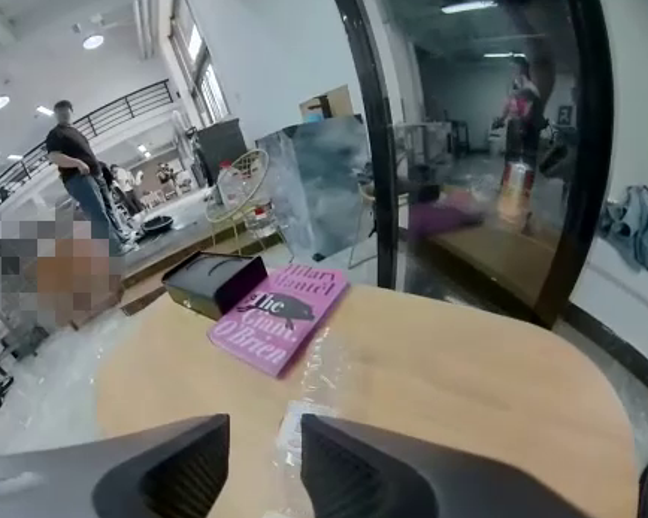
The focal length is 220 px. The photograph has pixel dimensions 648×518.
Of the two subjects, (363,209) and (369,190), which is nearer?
(369,190)

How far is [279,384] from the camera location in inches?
11.01

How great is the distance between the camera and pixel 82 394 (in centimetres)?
66.4

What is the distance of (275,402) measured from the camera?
0.255 m

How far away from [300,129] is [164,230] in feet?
6.033

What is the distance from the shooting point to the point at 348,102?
1398mm

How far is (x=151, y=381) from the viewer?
290 mm

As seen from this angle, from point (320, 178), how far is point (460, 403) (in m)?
1.273

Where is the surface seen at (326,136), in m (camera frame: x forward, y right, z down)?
(1.264, 0.035, -0.687)

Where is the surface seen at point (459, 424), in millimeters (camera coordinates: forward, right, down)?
(208, 165, 173)

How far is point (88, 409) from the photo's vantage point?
0.588 m

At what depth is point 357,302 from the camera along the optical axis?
1.363 ft

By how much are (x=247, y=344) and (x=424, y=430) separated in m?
0.264

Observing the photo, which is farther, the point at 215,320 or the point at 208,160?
the point at 208,160

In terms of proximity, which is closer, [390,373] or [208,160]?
[390,373]

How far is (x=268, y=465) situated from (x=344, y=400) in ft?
0.395

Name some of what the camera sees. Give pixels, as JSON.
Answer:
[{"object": "bottle", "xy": [287, 426]}]

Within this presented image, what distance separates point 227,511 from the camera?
13.1 centimetres
